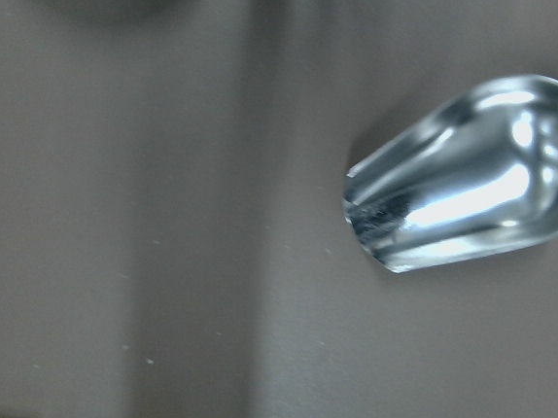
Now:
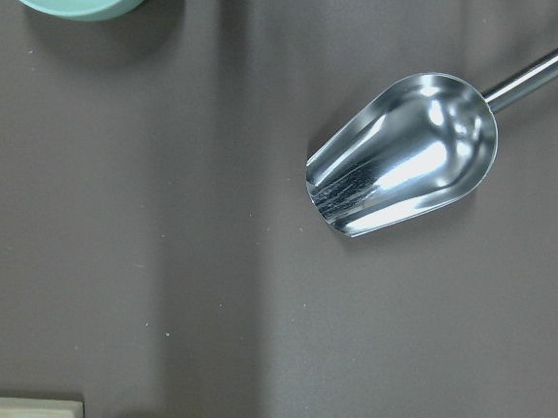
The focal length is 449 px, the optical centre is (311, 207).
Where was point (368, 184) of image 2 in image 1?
[421, 208]
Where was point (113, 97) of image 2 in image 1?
[108, 59]
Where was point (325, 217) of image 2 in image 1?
[361, 242]
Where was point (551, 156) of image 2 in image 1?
out of view
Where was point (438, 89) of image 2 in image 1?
[534, 98]
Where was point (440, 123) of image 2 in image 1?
[527, 142]
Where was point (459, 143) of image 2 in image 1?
[546, 170]
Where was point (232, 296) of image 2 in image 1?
[234, 323]
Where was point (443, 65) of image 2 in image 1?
[534, 65]
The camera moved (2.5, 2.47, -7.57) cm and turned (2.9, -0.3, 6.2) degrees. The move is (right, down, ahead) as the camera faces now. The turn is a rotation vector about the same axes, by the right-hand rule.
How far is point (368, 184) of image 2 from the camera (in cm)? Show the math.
Match in image 1: (421, 208)
Lens distortion: small
Without the rotation = (421, 208) rotated by (-2.9, 0.3, -6.2) degrees = (424, 219)
Parallax in x = 424 - 368 = 56 px
Pixels from centre = 424 - 311 = 113 px
Depth = (focal length · move right - pixels from centre · move ahead) / parallax = (449 · 2.5 - 113 · (-7.57)) / 56 = (1122.5 - (-855.41)) / 56 = 1977.91 / 56 = 35.3 cm
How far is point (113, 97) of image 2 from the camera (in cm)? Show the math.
Match in image 1: (108, 59)
Lens distortion: small
Without the rotation = (108, 59) rotated by (-2.9, 0.3, -6.2) degrees = (100, 106)
Parallax in x = 100 - 113 = -13 px
Pixels from centre = 100 - 311 = -211 px
Depth = (focal length · move right - pixels from centre · move ahead) / parallax = (449 · 2.5 - (-211) · (-7.57)) / (-13) = (1122.5 - 1597.27) / (-13) = -474.77 / (-13) = 36.5 cm
